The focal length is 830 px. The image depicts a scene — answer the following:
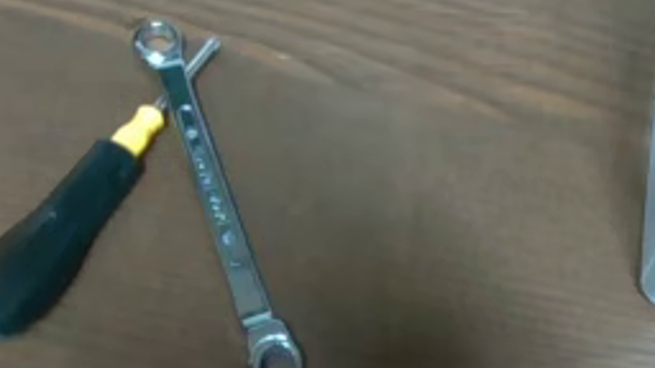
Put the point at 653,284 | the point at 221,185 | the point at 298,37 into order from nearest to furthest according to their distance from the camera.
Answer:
1. the point at 653,284
2. the point at 221,185
3. the point at 298,37

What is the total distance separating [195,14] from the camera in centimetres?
37.0

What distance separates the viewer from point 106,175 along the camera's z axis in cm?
30.6

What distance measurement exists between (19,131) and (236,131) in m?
0.079

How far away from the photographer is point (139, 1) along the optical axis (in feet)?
1.219

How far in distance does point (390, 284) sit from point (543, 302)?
5.6 cm

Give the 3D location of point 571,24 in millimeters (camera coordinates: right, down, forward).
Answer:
(117, -76, 383)

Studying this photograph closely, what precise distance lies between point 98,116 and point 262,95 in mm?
63

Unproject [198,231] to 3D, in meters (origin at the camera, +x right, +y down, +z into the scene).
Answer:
(-0.045, 0.016, 0.307)

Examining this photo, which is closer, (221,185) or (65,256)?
(65,256)

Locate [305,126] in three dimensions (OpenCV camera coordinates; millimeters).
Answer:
(-8, -23, 338)

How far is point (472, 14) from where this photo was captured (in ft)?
1.254

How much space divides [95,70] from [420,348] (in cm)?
17.2

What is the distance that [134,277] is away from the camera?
29.6 cm

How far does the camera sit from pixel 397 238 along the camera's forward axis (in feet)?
1.016

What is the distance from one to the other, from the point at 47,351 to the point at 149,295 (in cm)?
3.5

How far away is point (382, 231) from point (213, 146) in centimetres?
7.2

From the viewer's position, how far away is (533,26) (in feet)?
1.245

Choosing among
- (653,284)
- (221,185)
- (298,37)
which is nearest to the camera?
(653,284)

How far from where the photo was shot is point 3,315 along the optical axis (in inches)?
10.60

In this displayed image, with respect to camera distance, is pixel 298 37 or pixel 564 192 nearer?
pixel 564 192

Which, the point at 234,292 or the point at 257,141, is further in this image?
the point at 257,141

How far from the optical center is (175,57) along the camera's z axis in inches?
13.58
